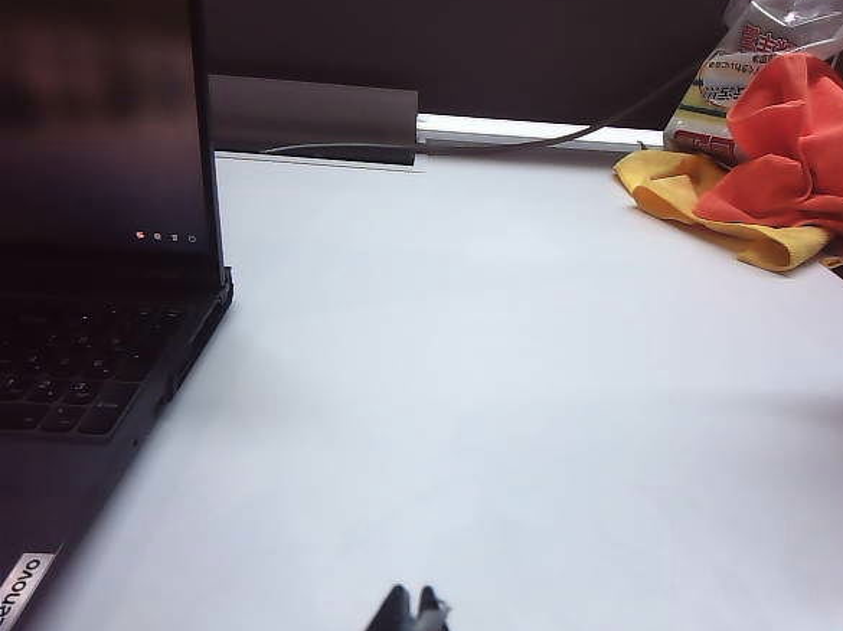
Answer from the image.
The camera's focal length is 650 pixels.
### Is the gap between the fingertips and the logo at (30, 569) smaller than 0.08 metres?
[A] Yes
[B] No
B

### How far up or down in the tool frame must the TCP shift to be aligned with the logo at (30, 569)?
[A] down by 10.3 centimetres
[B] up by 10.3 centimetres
A

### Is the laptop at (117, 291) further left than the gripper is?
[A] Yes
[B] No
A

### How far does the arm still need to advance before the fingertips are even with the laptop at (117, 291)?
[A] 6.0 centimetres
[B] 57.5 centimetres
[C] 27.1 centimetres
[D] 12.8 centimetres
C

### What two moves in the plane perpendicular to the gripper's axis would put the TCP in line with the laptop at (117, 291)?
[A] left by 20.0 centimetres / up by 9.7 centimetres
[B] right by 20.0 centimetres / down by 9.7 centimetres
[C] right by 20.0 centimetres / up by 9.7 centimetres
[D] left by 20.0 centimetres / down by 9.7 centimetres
D

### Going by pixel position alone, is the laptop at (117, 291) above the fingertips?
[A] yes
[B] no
A

